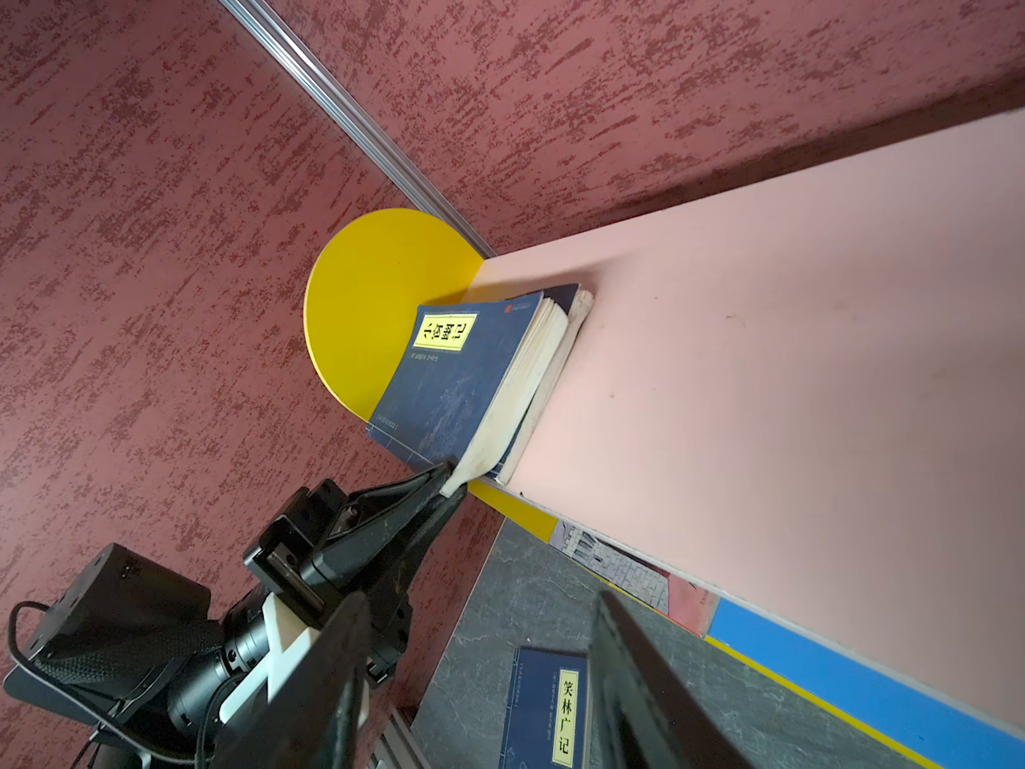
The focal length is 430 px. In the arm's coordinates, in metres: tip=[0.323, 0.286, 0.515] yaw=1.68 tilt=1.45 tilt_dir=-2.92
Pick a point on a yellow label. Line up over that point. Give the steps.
Yellow label: at (443, 332)
Where the gripper would land: (678, 735)
Gap right in the image ≈ -0.077 m
Gap up in the image ≈ 0.269 m
Image right, in the arm's axes = (cos(yaw), sin(yaw)) = (cos(1.68), sin(1.68)) = (-0.109, 0.994)
Image up, in the arm's axes = (-sin(yaw), cos(yaw)) = (-0.994, -0.109)
Move = gap right × image right + gap up × image up = -0.077 × (-0.109, 0.994) + 0.269 × (-0.994, -0.109) = (-0.259, -0.106) m
Target = tip + move = (0.323, 0.286) + (-0.259, -0.106) = (0.064, 0.180) m
Distance to move = √((-0.259)² + (-0.106)²) = 0.280 m
Lined up to begin with (within 0.02 m)? 0.280 ≥ 0.02, so no
